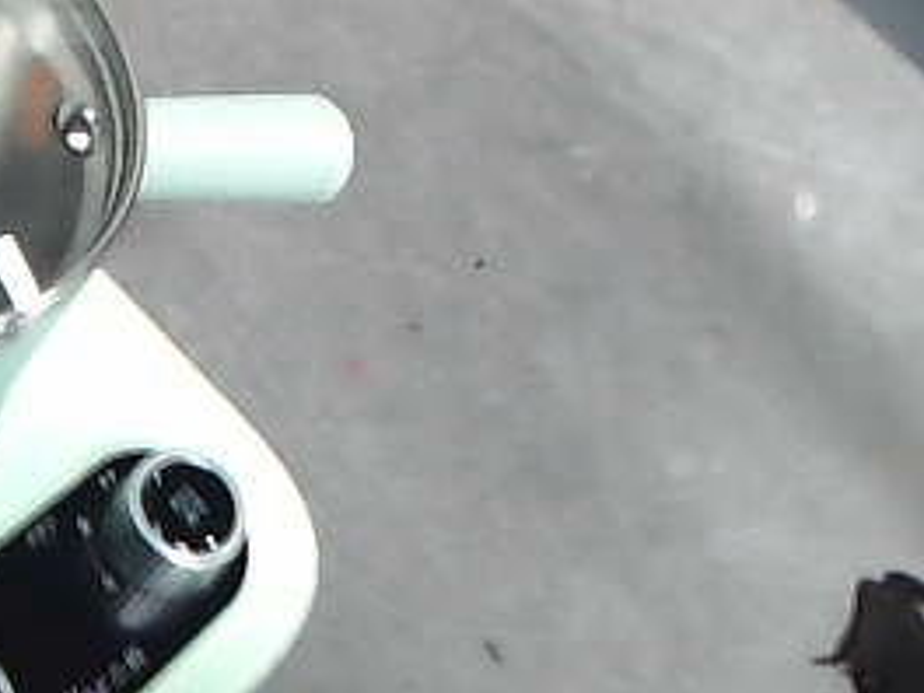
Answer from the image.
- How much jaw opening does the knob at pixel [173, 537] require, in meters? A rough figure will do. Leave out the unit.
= 0.04
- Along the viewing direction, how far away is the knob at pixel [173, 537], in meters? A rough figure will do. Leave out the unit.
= 0.41
